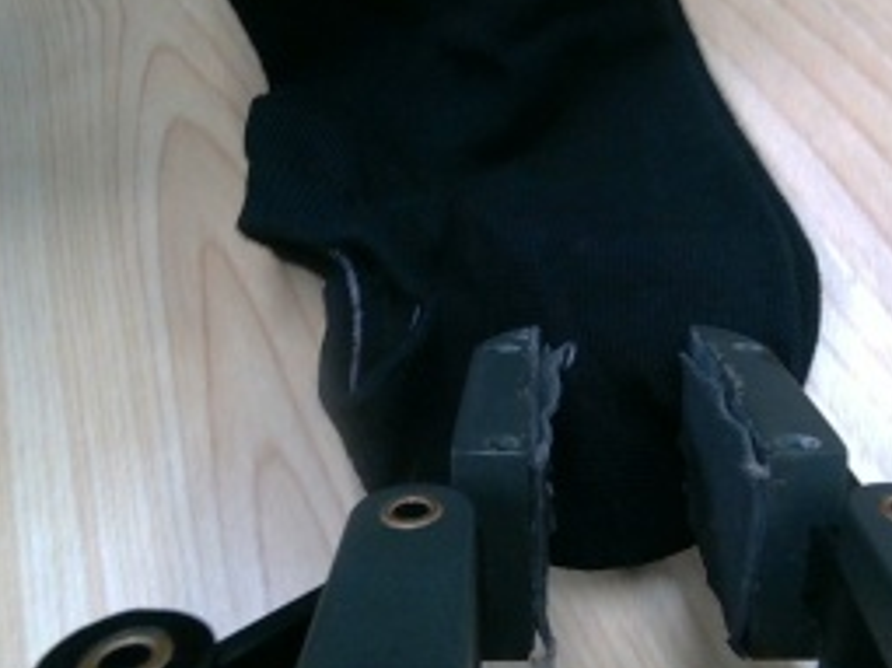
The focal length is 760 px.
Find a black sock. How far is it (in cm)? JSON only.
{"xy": [508, 176], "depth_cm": 12.8}
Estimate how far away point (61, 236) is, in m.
0.163
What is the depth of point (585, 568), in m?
0.106
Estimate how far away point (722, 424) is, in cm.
7.6
